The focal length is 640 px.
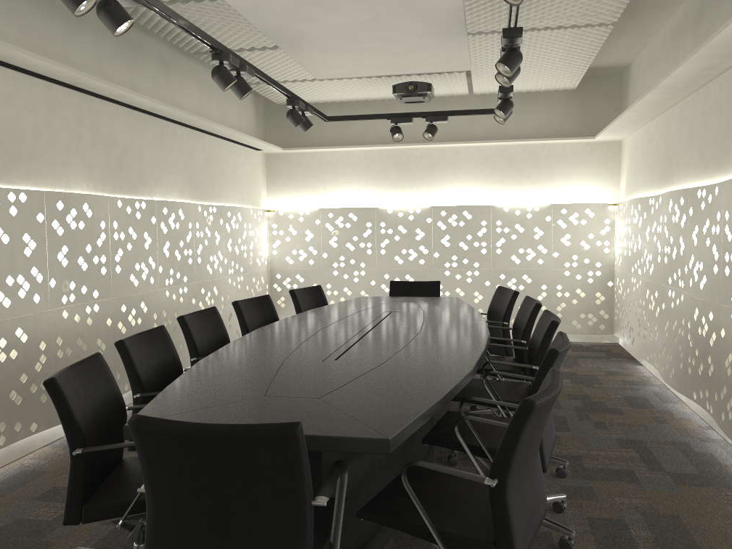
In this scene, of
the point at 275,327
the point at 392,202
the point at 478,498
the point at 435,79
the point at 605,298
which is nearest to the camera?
the point at 478,498

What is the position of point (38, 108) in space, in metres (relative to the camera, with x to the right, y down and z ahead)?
(-1.80, -0.91, 3.52)

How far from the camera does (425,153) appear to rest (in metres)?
6.76

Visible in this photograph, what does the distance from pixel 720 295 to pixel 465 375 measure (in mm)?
1926

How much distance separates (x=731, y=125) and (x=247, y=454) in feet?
10.7

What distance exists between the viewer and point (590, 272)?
6.53 meters

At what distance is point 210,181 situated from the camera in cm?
571

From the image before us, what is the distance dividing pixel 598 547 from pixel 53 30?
12.4 ft

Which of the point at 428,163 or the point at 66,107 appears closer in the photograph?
the point at 66,107

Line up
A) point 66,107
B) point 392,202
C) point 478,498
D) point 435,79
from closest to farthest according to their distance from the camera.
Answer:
point 478,498, point 66,107, point 435,79, point 392,202

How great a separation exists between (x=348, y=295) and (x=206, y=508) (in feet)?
17.7

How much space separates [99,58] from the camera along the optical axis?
13.3 feet

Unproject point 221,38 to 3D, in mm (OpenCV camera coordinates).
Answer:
(-988, -1611, 4383)

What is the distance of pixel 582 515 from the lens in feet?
8.65

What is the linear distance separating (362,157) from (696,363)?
4.06m

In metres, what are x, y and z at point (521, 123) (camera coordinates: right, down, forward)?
(1.58, -1.53, 6.55)

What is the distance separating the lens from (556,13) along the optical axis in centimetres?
397

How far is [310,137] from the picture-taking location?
22.9 feet

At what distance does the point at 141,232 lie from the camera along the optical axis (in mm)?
4464

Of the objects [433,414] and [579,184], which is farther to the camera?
[579,184]

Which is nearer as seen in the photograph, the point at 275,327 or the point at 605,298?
the point at 275,327

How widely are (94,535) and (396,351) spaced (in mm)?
1395

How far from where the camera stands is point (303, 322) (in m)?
3.64
